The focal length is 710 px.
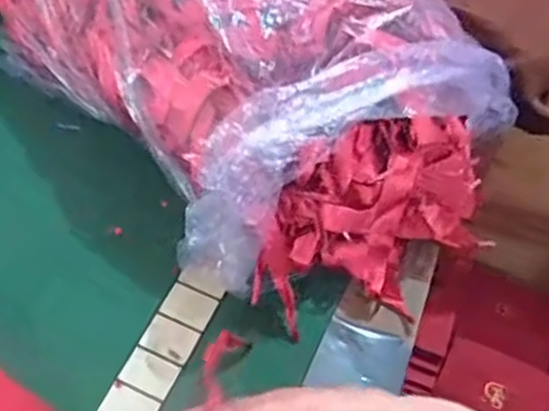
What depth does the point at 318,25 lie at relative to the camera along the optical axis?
1.750 ft

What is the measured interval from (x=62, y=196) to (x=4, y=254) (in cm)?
6.8

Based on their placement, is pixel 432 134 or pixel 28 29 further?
pixel 28 29

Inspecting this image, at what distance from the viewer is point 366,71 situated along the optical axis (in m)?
0.49

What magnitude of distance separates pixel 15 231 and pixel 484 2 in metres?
0.62

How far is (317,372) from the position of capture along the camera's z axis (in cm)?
53.7

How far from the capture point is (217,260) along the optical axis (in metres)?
0.52

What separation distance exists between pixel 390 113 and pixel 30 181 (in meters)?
0.31

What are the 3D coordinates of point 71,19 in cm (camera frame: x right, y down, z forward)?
(-16.0, -14.5, 55.2)

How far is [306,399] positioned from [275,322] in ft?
0.36

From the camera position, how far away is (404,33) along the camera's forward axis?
55.3cm

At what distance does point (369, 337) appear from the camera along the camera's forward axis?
1.803ft

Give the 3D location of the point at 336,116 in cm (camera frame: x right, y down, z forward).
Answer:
(4.0, -5.9, 47.9)

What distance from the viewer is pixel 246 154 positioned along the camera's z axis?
45.9cm

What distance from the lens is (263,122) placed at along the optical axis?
1.543 ft

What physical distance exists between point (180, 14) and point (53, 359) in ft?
0.88

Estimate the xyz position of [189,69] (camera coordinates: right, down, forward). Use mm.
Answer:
(-61, -96, 501)

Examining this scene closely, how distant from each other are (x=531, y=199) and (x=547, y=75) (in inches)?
7.34

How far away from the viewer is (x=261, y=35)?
49.8cm
